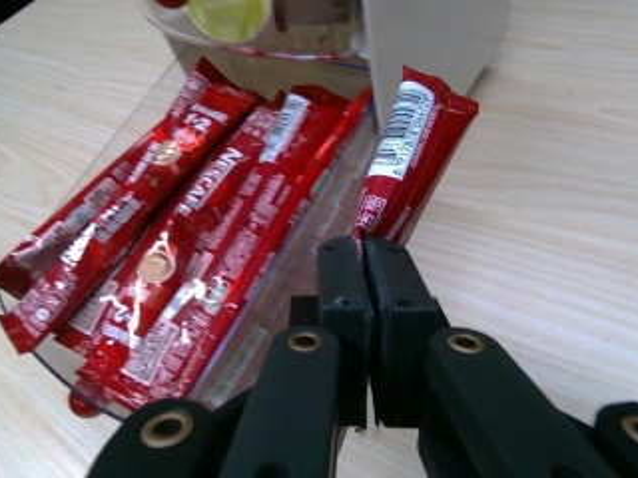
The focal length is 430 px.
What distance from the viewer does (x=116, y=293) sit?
18.3 cm

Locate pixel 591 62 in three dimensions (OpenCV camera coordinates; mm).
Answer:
(172, -112, 273)

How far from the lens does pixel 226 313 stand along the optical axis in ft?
0.49

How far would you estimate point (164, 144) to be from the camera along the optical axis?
0.652 ft

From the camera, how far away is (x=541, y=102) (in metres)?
0.26

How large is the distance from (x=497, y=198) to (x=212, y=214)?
0.15m

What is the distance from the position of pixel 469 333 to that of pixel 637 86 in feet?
0.87

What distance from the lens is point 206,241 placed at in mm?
182

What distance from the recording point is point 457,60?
0.23 metres

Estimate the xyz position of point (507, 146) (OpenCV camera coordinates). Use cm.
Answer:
(10.9, -5.4, 25.0)

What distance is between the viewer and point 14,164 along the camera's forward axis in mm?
352

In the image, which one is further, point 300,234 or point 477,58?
point 477,58

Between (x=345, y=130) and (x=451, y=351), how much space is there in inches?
4.72

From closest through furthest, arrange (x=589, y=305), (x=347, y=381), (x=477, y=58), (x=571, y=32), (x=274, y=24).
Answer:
1. (x=347, y=381)
2. (x=274, y=24)
3. (x=589, y=305)
4. (x=477, y=58)
5. (x=571, y=32)

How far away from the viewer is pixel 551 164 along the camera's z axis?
0.777ft

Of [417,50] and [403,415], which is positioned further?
[417,50]

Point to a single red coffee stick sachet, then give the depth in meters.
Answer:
[411,140], 0.111 meters

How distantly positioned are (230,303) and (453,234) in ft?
0.42
